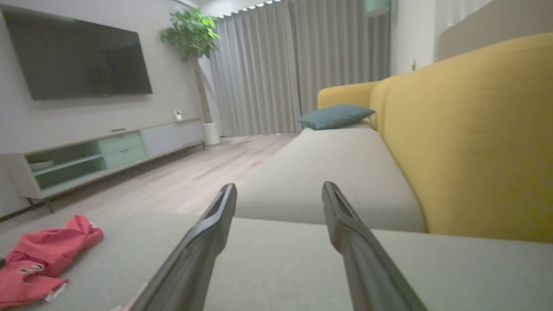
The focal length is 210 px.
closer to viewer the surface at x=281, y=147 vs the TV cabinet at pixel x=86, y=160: The TV cabinet at pixel x=86, y=160
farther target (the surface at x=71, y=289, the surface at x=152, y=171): The surface at x=152, y=171
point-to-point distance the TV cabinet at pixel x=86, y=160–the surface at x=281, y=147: 2.09 metres
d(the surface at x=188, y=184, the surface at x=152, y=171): 0.90 metres
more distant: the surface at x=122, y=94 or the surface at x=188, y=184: The surface at x=122, y=94
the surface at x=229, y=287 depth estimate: 0.28 metres
